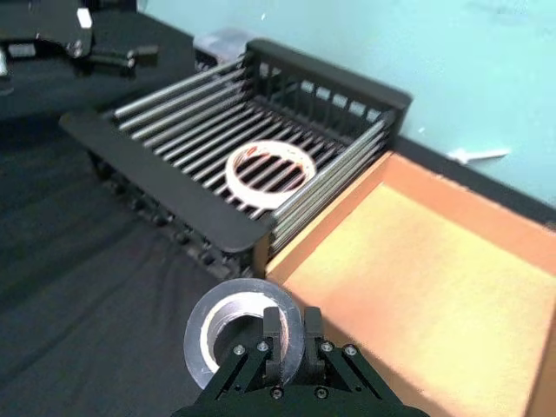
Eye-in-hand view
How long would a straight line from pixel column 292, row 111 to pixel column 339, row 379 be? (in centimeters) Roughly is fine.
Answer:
Around 36 centimeters
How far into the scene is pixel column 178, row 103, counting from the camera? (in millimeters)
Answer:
Around 372 millimeters
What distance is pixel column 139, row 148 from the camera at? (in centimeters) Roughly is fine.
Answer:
Around 27 centimeters
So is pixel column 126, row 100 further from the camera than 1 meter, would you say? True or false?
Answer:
False
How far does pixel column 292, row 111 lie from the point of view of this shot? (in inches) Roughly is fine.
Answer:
Around 17 inches
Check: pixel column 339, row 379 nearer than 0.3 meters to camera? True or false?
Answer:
True
